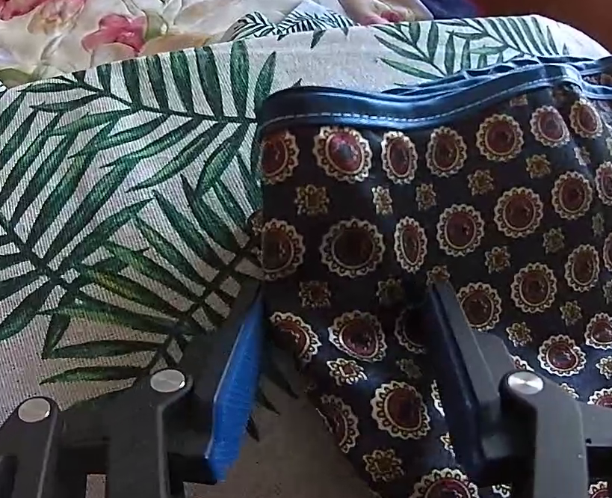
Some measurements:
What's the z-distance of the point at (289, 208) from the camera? 11.7 cm
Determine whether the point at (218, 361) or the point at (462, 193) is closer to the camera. the point at (218, 361)
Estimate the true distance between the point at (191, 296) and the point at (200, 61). 9.4 cm
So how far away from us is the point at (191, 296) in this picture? 12.4 cm
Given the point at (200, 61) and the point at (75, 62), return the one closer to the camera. the point at (200, 61)
